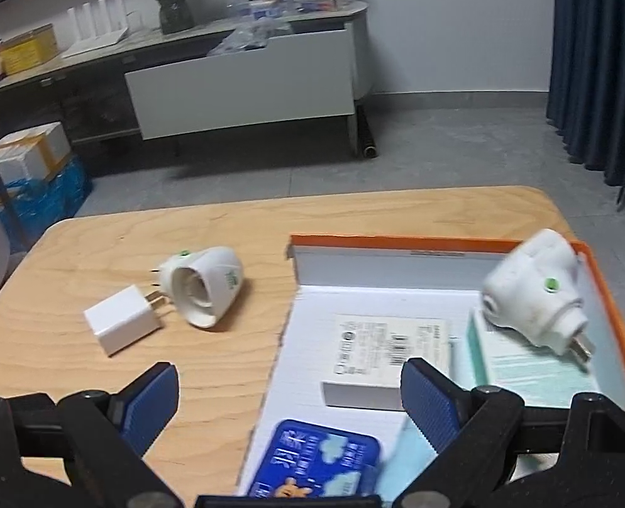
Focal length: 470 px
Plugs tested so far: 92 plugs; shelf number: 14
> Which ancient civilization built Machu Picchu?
Machu Picchu was built by the Inca.
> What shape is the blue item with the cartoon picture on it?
It is a rectangle with rounded corners.
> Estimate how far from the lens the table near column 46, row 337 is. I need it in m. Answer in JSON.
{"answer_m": 0.359}
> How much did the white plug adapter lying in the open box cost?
I can't tell its price from the photo.
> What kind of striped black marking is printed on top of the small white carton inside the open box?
Barcode
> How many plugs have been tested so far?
So far, 92 plugs have been tested.
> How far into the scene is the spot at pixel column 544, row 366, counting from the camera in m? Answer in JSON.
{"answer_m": 0.248}
